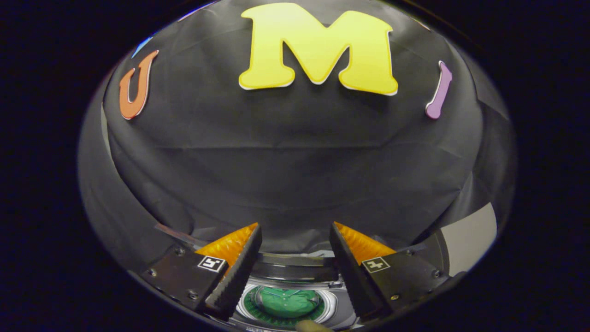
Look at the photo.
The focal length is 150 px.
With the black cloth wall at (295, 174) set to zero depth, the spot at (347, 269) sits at -361 mm.
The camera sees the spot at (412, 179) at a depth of 481 mm.
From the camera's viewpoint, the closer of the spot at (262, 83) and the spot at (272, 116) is the spot at (262, 83).
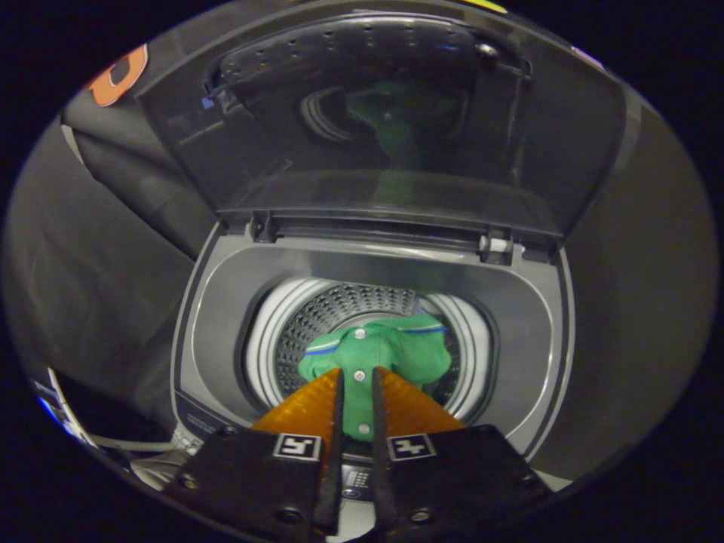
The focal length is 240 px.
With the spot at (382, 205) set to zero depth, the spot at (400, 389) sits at -68 mm.
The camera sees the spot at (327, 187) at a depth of 183 mm.
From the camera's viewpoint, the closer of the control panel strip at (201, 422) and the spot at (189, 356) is the control panel strip at (201, 422).
